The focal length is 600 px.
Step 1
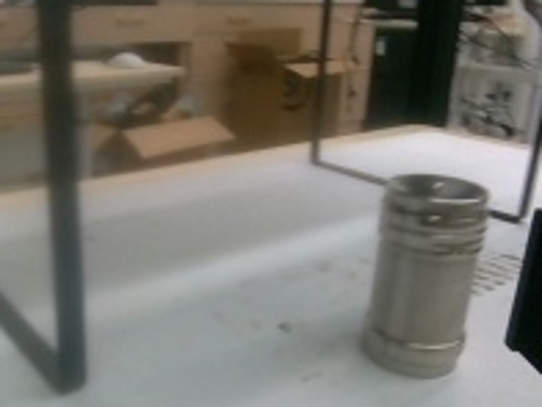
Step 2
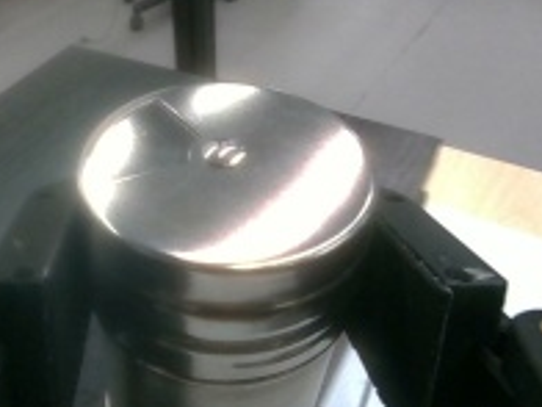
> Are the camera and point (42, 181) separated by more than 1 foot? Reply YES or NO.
NO.
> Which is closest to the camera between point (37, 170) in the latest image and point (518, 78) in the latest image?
Point (37, 170) in the latest image.
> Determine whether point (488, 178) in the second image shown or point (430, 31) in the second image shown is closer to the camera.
Point (488, 178) in the second image shown.
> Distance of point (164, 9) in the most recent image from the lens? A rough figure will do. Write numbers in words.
Eight feet.
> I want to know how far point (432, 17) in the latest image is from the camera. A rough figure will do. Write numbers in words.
Eight feet.
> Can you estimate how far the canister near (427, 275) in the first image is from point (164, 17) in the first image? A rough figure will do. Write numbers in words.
Nine feet.
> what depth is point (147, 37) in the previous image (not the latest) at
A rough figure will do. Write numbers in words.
Nine feet.
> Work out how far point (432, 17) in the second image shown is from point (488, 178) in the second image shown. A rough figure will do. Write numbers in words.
Six feet.
